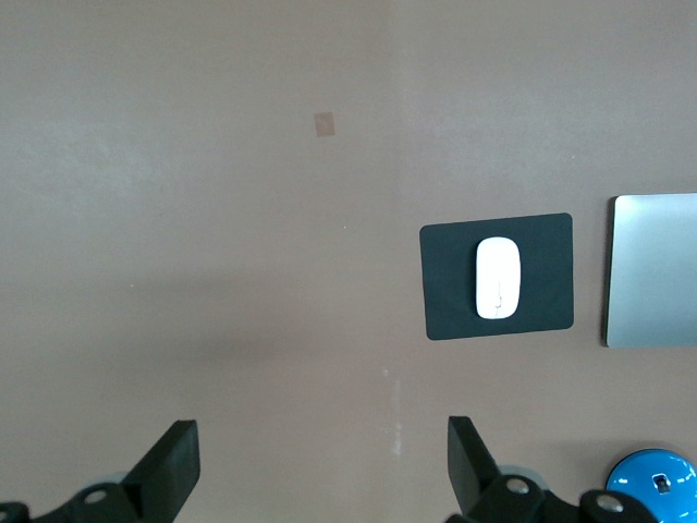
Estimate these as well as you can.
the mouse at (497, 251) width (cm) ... 6
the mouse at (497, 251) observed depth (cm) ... 56
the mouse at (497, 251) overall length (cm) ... 11
